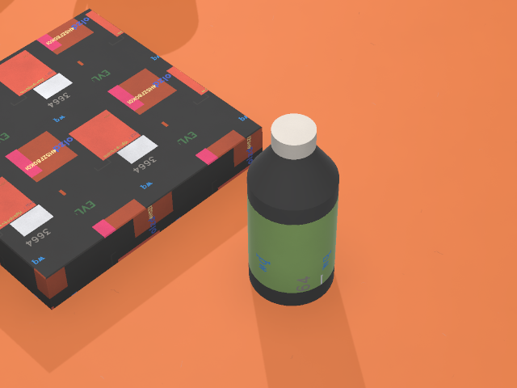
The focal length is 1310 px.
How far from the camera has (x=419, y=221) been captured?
99.6 cm

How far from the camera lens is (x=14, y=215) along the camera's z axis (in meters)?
0.954

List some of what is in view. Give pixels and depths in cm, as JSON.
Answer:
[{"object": "box", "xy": [103, 153], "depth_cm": 99.7}]

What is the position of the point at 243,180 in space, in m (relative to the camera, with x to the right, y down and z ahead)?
(-0.012, -0.010, 1.026)

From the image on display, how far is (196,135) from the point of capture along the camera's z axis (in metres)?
1.010

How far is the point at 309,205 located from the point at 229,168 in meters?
0.159

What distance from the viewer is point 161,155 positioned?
995mm

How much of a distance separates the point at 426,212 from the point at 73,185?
270mm

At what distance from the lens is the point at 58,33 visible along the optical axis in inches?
43.08

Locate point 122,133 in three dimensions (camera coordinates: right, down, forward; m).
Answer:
(-0.105, -0.047, 1.012)

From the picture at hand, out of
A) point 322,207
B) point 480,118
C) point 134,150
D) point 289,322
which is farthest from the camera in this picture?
point 480,118

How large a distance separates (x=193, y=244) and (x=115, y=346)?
107 millimetres

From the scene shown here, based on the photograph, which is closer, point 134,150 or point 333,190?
point 333,190

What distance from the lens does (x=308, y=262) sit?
2.979 feet

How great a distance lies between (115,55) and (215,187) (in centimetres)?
15.0

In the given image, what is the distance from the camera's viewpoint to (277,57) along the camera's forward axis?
1126 mm

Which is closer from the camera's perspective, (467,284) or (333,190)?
(333,190)

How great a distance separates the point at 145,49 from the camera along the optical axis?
107.9 centimetres
